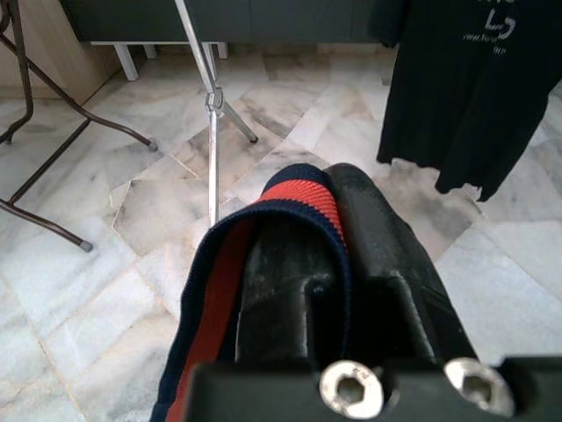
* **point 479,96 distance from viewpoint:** 27.7in
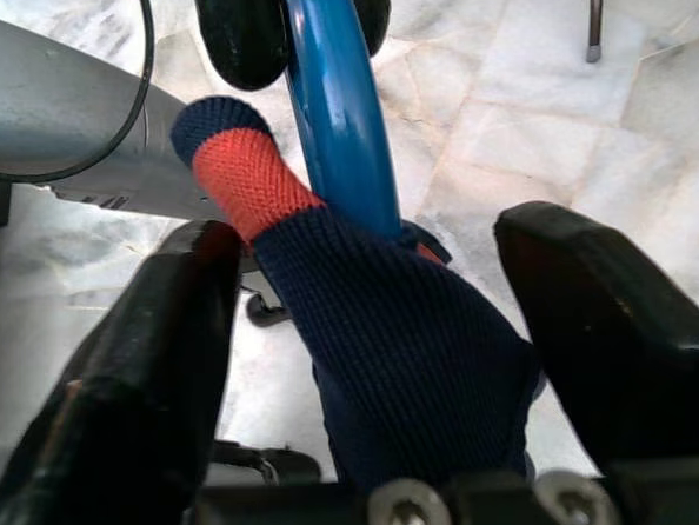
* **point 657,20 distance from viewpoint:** 37.3in
